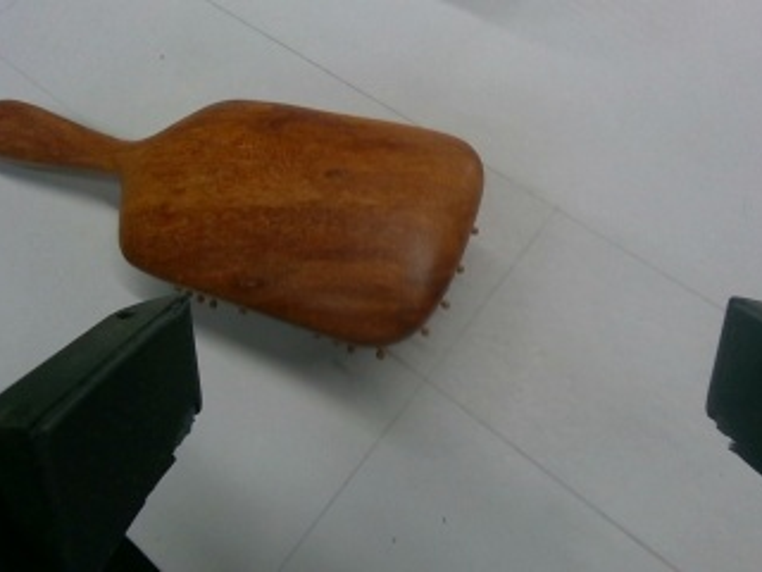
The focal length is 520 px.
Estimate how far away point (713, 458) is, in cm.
18.4
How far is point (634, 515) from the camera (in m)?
0.178
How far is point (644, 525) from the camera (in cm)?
17.7
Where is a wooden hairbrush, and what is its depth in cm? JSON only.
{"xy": [298, 208], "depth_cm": 17.0}
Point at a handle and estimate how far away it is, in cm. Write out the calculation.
Location: (17, 132)
Opposite edges: (40, 164), (52, 115)
Size in the image = sqrt((52 - 40)^2 + (164 - 115)^2) = 50 px
Actual size: about 2.2 cm
Distance = focal length * actual size / size in the image = 520 * 2.2 / 50 = 22.9 cm
